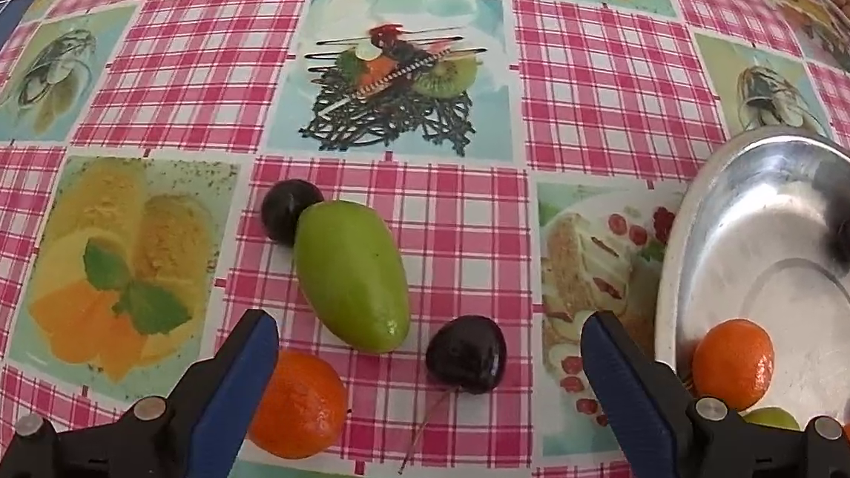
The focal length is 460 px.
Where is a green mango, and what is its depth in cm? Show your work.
Pixel: (348, 263)
Opposite edges: (332, 200), (370, 351)
Size in pixels = √((370 - 332)² + (351 - 200)²) = 156 px
True size ≈ 5.2 cm
Distance = focal length · true size / size in pixels = 460 · 5.2 / 156 = 15.3 cm
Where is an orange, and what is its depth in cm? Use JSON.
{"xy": [735, 357], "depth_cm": 13.1}
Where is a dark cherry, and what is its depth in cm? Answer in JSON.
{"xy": [467, 350], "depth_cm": 14.3}
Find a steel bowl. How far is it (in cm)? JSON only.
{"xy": [752, 246], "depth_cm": 18.2}
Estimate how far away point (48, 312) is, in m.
0.155
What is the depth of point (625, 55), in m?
0.238
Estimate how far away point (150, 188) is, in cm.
18.8
